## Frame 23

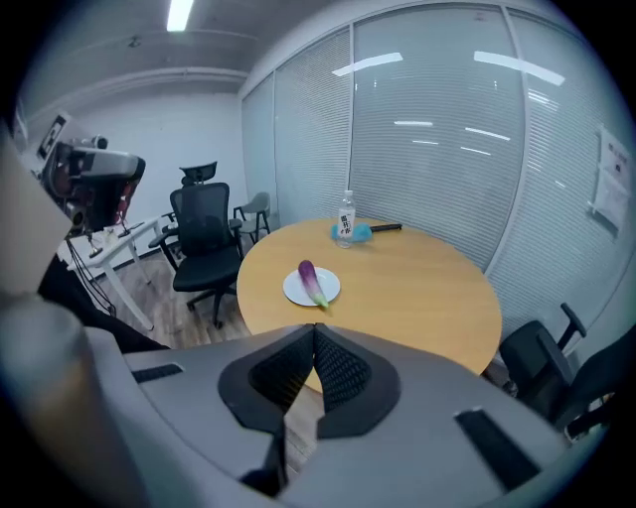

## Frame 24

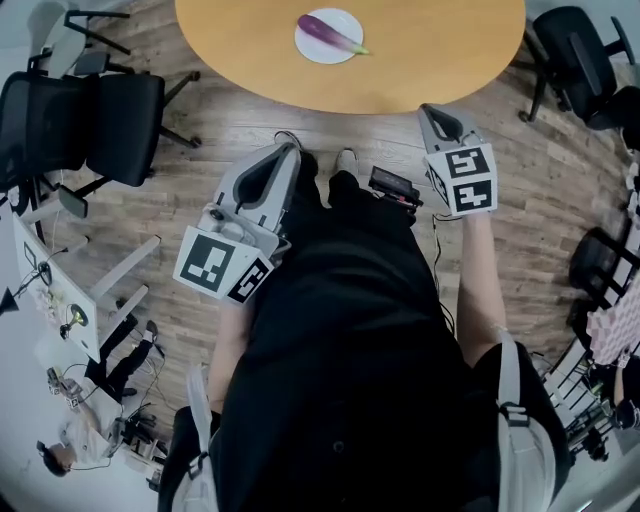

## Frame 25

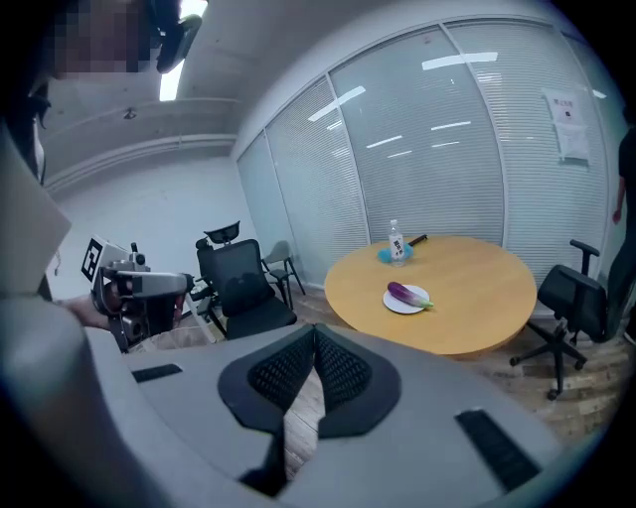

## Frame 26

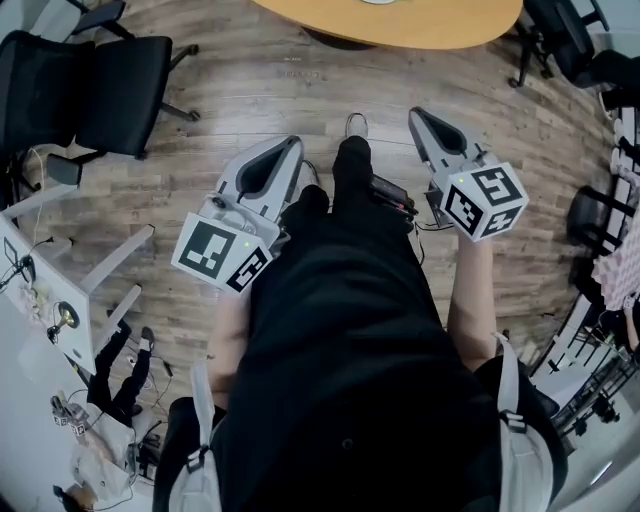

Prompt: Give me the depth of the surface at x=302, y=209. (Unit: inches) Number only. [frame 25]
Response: 69.8

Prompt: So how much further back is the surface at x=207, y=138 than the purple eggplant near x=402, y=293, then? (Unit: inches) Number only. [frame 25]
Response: 53.4

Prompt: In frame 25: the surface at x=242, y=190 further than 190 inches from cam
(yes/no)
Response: no

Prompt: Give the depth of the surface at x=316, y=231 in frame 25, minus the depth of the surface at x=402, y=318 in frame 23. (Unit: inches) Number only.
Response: 57.1

